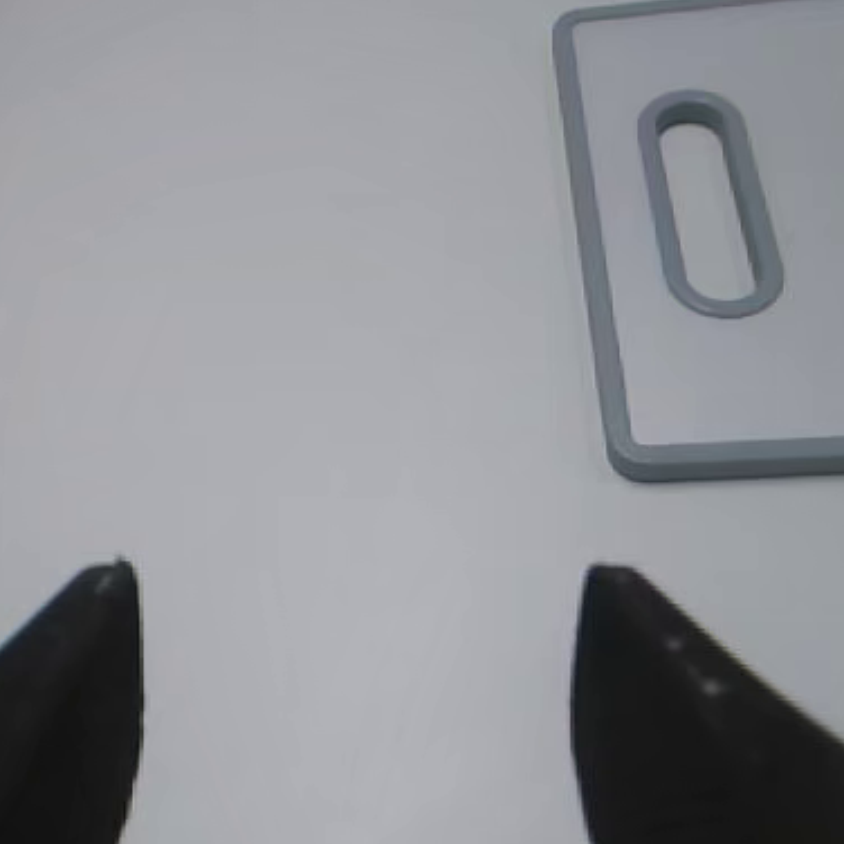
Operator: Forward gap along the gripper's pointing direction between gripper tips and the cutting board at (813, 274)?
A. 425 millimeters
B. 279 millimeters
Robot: B
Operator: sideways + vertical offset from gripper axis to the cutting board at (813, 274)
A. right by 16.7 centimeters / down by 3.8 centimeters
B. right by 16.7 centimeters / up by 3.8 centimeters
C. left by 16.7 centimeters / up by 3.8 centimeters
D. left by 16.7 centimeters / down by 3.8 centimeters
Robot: A
